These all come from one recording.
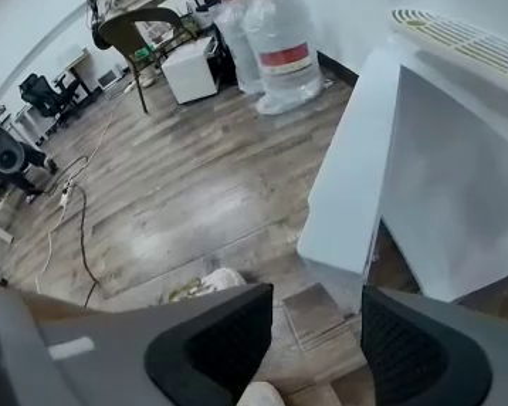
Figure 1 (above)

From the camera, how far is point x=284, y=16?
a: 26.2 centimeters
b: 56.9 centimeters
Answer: b: 56.9 centimeters
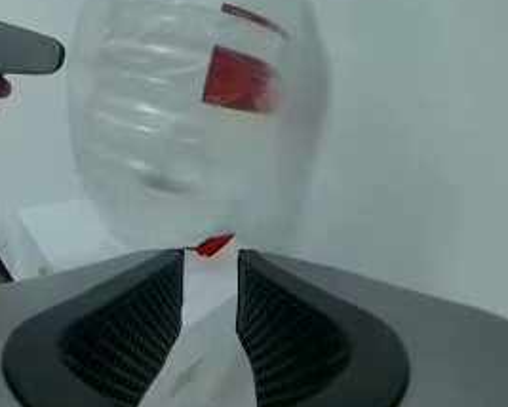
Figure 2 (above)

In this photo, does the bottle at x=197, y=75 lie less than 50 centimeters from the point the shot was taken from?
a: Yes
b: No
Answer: a: Yes
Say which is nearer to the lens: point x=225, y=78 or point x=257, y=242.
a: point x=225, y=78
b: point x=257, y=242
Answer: a: point x=225, y=78
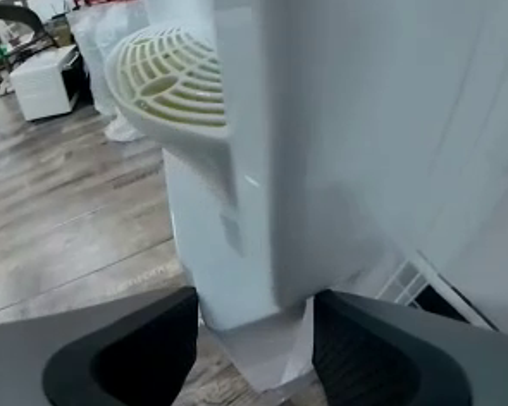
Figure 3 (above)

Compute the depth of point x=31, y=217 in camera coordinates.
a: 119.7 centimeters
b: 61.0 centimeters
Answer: b: 61.0 centimeters
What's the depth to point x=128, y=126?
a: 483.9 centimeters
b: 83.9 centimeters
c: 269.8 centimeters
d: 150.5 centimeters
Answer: b: 83.9 centimeters
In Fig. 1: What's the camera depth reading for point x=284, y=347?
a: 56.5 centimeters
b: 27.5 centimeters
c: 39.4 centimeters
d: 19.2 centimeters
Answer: c: 39.4 centimeters
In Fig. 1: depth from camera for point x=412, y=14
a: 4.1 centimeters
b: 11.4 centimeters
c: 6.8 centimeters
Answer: b: 11.4 centimeters
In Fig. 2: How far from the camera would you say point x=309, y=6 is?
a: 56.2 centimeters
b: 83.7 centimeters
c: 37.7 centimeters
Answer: c: 37.7 centimeters
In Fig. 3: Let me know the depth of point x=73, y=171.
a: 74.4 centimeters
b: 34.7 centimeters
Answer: a: 74.4 centimeters
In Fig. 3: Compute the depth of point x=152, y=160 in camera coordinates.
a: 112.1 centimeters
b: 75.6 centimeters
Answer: b: 75.6 centimeters
